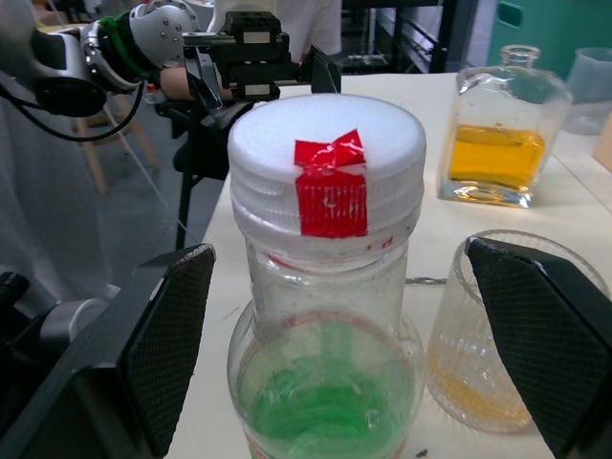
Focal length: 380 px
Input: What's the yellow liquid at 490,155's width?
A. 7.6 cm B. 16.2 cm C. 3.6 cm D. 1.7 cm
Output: A
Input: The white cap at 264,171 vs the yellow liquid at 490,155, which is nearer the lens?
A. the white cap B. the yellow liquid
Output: A
